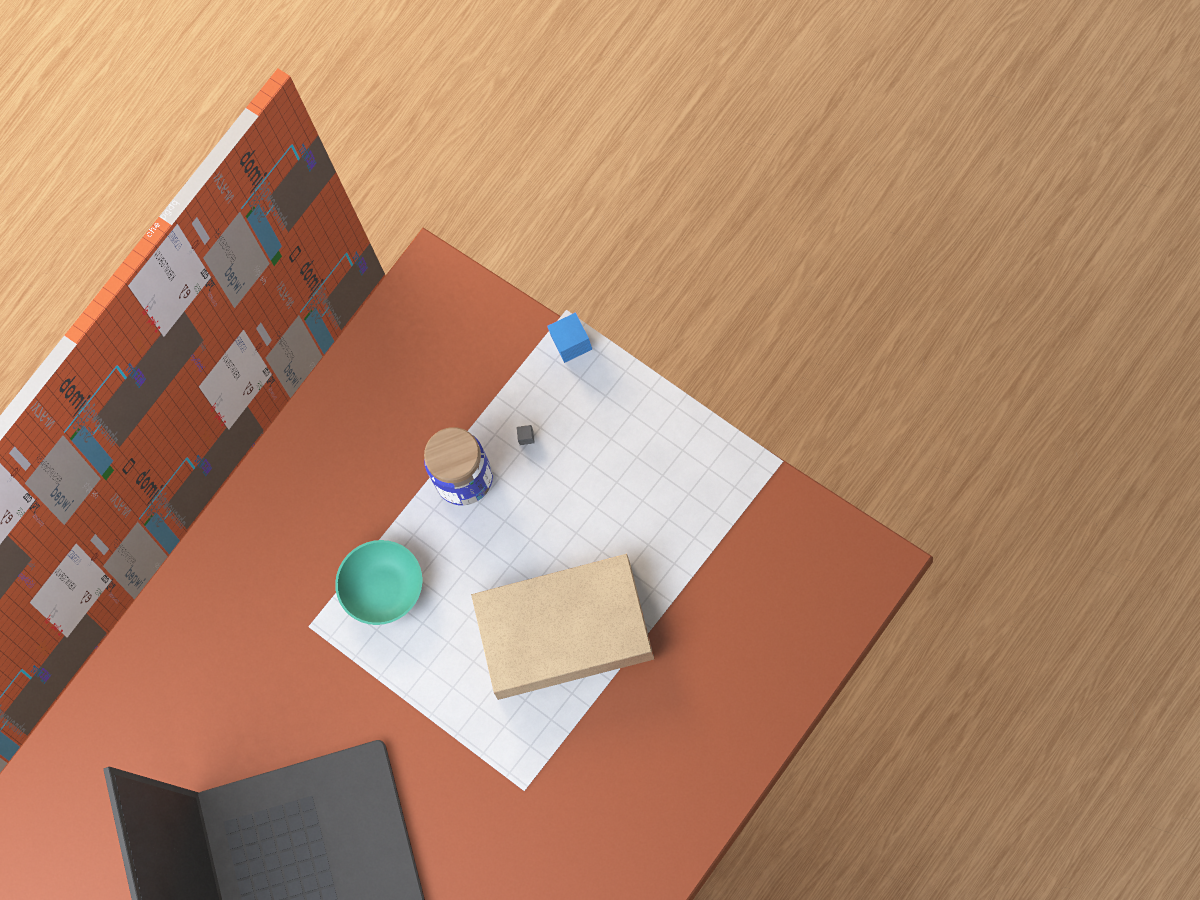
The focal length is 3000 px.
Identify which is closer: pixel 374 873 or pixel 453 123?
pixel 374 873

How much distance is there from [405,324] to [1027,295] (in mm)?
1151

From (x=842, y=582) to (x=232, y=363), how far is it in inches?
35.57

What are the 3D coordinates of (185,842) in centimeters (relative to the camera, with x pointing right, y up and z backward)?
(-48.7, -46.1, -352.6)

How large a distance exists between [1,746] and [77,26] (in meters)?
1.35

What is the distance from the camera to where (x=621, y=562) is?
142.31 inches

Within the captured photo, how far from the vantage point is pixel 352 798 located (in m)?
3.58

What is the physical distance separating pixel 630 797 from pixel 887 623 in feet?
1.23

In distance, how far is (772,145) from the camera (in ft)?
15.23

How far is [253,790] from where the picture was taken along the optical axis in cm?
360.2

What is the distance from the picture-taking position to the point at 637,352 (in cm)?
455.7

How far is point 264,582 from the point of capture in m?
3.70

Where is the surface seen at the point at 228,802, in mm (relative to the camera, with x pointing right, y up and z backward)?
(-446, -423, -3601)

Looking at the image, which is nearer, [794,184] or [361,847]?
[361,847]

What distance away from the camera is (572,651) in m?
3.59

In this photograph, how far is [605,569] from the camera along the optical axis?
361.4 centimetres
